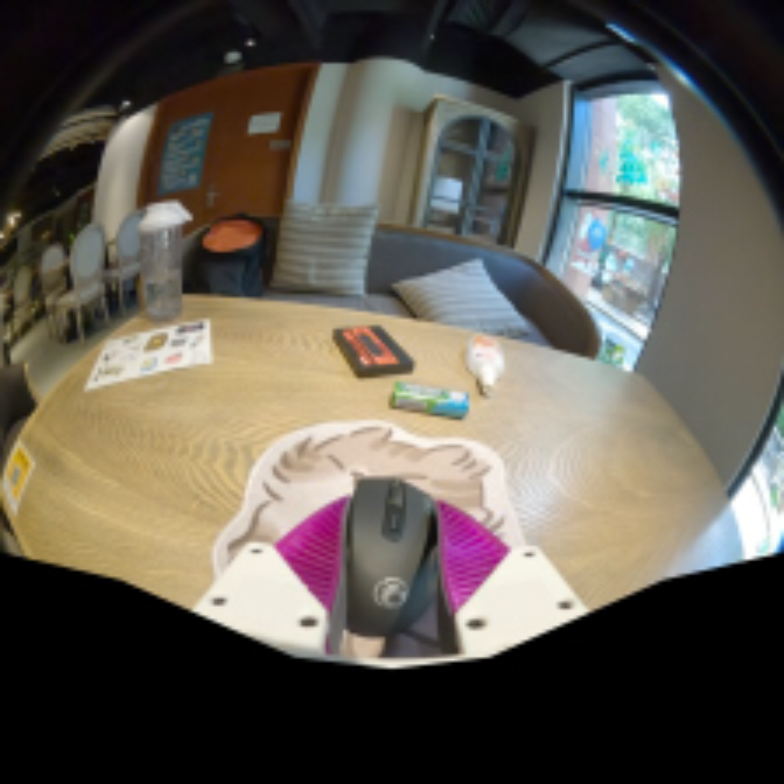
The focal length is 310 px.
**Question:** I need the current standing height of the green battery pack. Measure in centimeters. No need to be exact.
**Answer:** It's 2 cm tall.

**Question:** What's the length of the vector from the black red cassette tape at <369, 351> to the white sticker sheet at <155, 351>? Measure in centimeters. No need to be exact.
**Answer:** About 33 cm, straight-line.

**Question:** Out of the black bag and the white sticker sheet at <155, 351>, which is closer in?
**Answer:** Should be the white sticker sheet.

